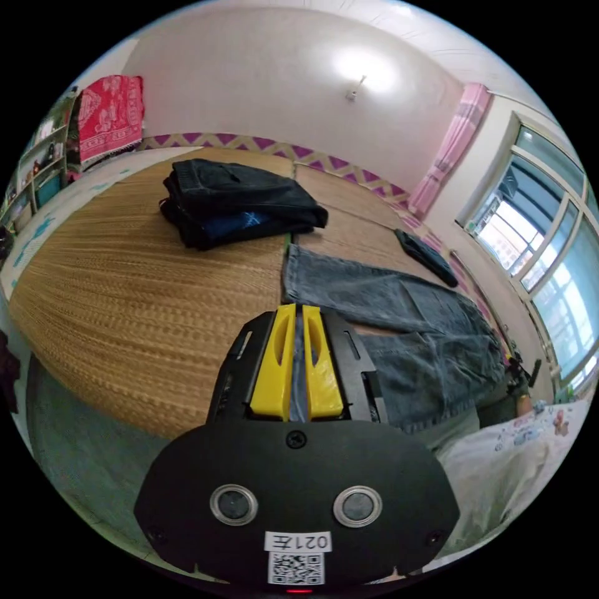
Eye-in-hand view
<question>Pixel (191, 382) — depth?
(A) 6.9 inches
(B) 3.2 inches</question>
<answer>A</answer>
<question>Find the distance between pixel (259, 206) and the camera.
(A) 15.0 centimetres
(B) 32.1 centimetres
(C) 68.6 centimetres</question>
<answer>B</answer>
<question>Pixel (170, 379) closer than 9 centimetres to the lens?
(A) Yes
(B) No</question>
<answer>B</answer>
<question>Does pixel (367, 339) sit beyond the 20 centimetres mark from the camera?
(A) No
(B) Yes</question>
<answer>B</answer>
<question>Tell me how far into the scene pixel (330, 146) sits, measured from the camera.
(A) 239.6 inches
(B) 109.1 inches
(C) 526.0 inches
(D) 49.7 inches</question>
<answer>D</answer>
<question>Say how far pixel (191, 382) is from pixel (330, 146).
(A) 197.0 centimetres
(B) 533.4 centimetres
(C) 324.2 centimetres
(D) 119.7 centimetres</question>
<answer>A</answer>
